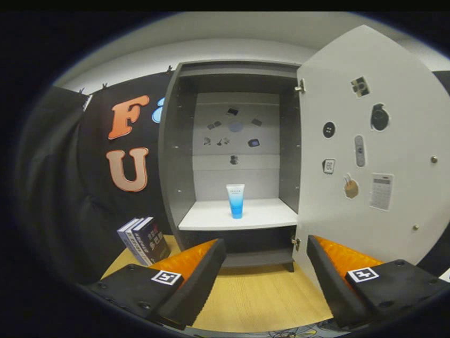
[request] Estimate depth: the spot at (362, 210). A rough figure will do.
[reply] 21 centimetres
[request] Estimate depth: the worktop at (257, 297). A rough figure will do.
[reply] 43 centimetres
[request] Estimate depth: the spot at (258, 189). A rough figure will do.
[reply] 74 centimetres
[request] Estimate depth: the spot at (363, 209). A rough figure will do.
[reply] 20 centimetres
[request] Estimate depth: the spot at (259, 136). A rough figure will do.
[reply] 72 centimetres
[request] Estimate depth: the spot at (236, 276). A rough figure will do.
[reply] 55 centimetres
